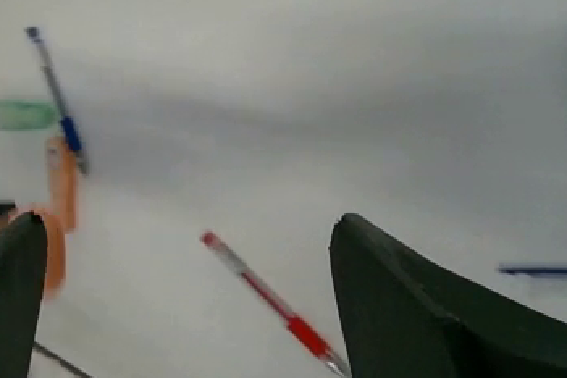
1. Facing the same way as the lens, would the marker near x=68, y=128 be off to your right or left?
Left
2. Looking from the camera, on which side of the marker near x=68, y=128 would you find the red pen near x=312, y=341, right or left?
Right
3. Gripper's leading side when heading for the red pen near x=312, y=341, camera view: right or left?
Right
